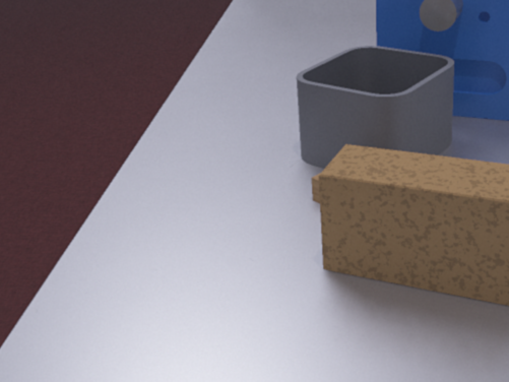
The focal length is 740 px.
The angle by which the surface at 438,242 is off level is 90°.
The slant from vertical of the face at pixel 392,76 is 0°.
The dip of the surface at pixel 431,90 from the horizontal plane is 90°.
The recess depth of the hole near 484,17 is 4 mm.
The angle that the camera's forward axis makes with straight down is 63°.
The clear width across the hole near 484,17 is 9 mm.
